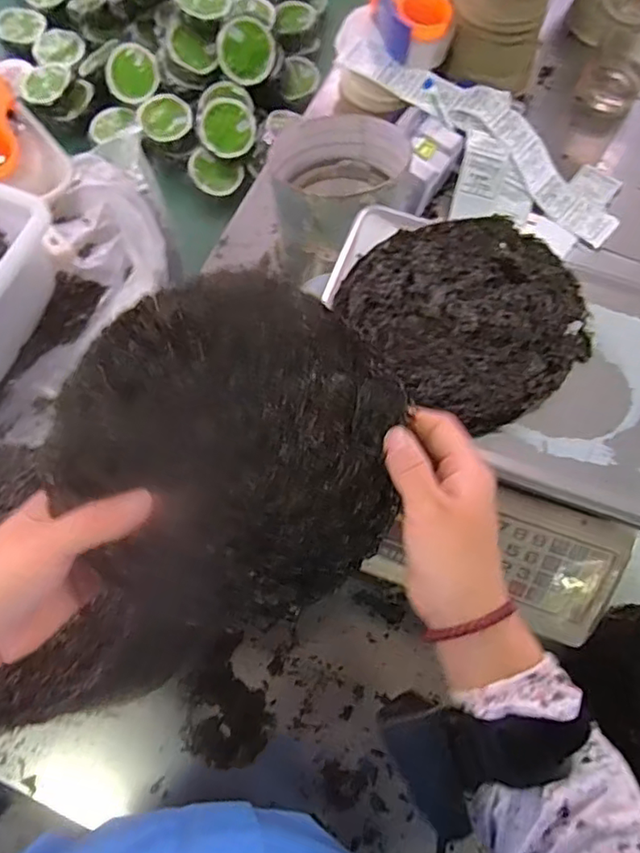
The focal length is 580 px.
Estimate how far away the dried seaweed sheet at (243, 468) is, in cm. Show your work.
Opposite edges: (39, 450), (383, 450)
True size ≈ 19.6 cm
Apparent size = 383 − 39 = 344 px
Depth = focal length × true size / apparent size = 580 × 19.6 / 344 = 33.0 cm
